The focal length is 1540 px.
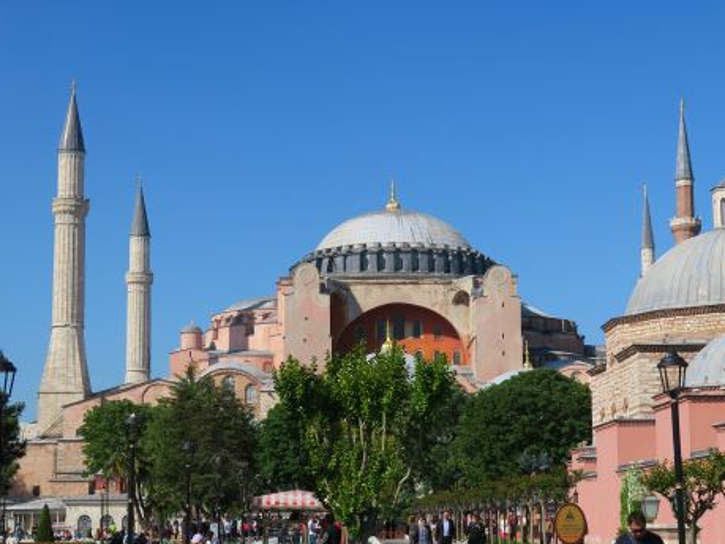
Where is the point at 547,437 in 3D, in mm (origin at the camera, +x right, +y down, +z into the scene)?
(5749, 5135, 47743)

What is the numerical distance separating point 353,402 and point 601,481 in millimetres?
12908

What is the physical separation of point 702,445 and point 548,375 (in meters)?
22.4

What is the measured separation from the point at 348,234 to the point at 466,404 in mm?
20589

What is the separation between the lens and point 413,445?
86.1 ft

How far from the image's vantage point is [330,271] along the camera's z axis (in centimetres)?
7197

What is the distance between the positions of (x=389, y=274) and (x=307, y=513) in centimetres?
2135

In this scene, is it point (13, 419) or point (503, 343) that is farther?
point (503, 343)

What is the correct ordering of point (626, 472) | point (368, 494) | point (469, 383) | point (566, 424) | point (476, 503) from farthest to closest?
1. point (469, 383)
2. point (566, 424)
3. point (476, 503)
4. point (626, 472)
5. point (368, 494)

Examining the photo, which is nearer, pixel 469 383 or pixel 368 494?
pixel 368 494

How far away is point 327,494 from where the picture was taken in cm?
2205

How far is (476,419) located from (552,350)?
89.4 feet

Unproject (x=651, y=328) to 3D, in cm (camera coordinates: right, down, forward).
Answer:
(782, 152, 4147)

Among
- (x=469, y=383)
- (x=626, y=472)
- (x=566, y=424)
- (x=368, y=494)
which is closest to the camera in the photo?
(x=368, y=494)

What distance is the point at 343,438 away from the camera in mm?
22703

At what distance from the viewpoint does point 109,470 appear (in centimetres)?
5817

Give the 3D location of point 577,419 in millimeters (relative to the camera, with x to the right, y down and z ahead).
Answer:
(6717, 4618, 47979)

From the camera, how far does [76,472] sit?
67494 millimetres

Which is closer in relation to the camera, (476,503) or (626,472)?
(626,472)

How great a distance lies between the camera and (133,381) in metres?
76.1

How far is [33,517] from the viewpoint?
2395 inches

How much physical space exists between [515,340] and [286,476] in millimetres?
17364

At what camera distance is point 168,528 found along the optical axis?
5039 centimetres
